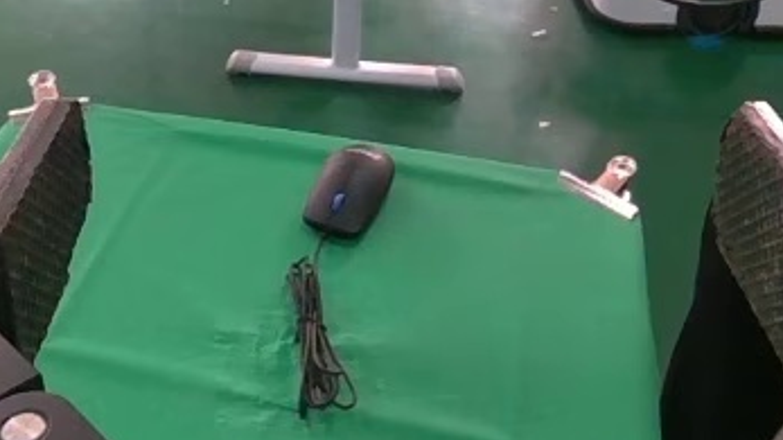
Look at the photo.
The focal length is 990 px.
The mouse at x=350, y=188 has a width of 6.5 centimeters.
